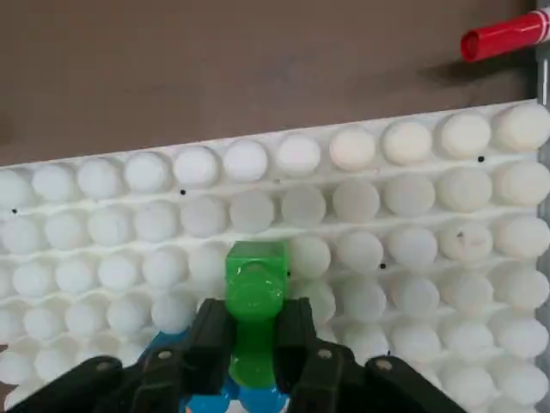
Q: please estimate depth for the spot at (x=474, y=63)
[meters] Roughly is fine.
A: 0.21 metres
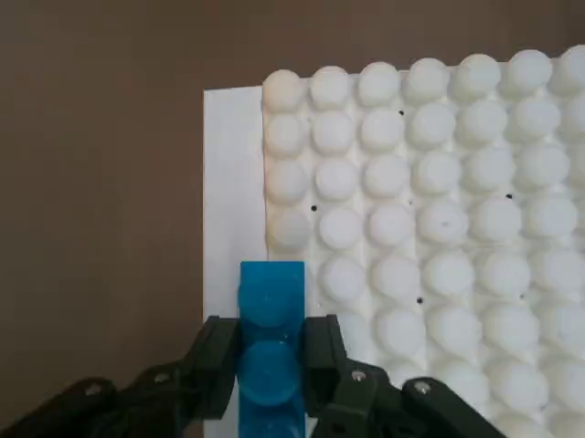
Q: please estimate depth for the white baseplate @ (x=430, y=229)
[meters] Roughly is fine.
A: 0.21 metres
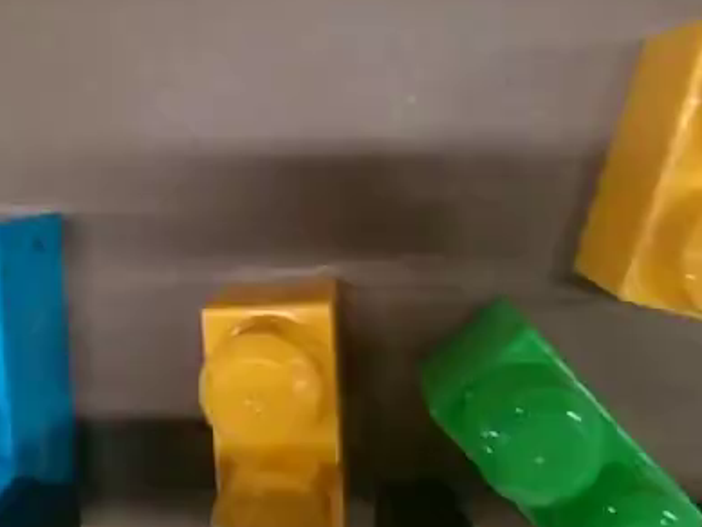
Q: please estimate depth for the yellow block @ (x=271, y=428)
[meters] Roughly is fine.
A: 0.15 metres
